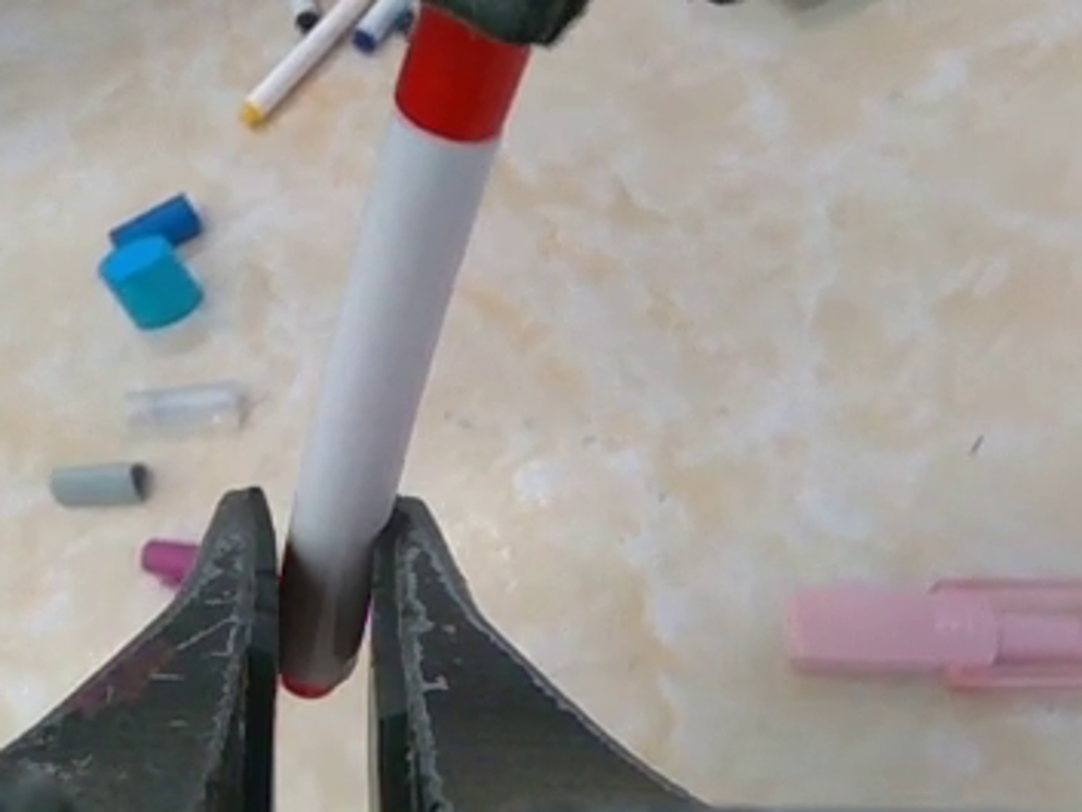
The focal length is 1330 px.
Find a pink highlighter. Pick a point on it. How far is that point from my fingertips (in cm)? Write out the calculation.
Where the fingertips would meet: at (336, 530), depth: about 14.9 cm
Pink highlighter: at (997, 635), depth: about 32.2 cm
Ahead = object depth - fingertip depth = 32.2 - 14.9 = 17.3 cm
Right of the fingertips: about 15.7 cm
Down from the fingertips: about 5.0 cm
Distance = sqrt(ahead^2 + right^2 + down^2) = sqrt(17.3^2 + 15.7^2 + 5.0^2) = 23.9 cm
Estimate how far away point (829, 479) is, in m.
0.364
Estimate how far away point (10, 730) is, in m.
0.395
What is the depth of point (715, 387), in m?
0.389
